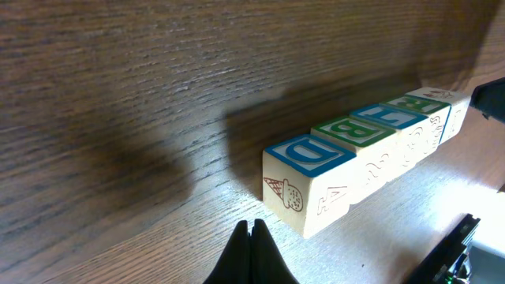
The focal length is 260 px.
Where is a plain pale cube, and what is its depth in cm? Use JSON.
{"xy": [456, 99], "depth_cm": 15.7}
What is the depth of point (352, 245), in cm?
21.4
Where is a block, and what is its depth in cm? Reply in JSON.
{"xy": [309, 166], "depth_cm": 10.0}
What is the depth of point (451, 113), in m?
0.154
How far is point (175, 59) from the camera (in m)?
0.080
